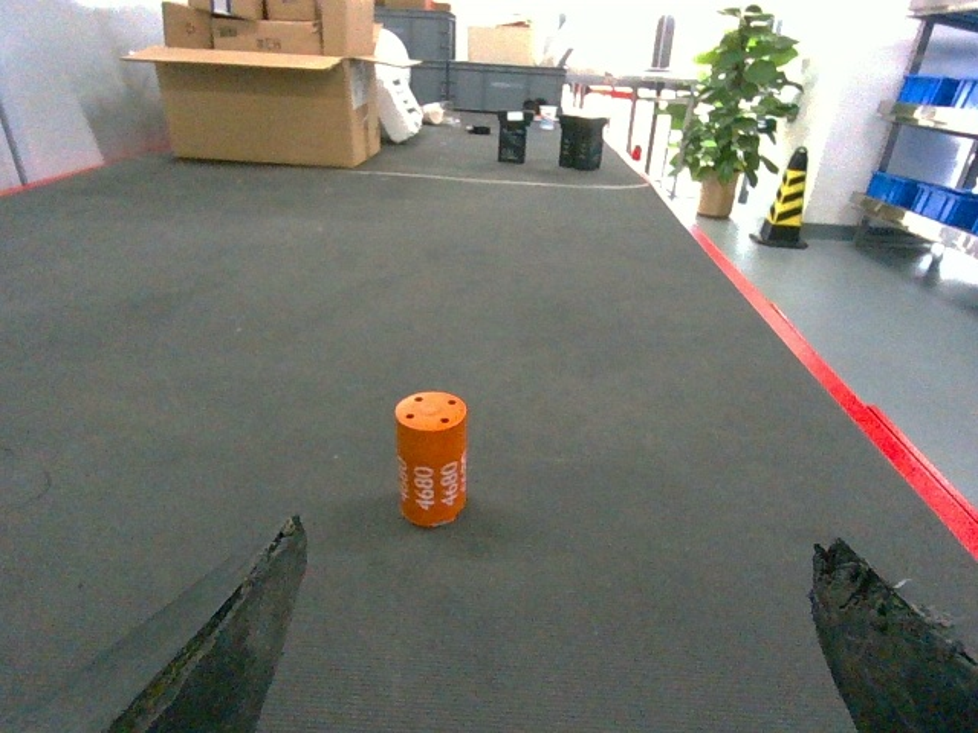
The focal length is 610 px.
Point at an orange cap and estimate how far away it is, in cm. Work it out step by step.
Position in the image: (433, 458)
Endpoints: (431, 391), (431, 527)
Size in the image = 527 - 391 = 136 px
Actual size: about 8.6 cm
Distance from the camera = focal length * actual size / size in the image = 610 * 8.6 / 136 = 38.6 cm
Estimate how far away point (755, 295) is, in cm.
77.8
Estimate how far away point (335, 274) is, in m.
0.749
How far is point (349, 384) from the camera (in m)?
0.537
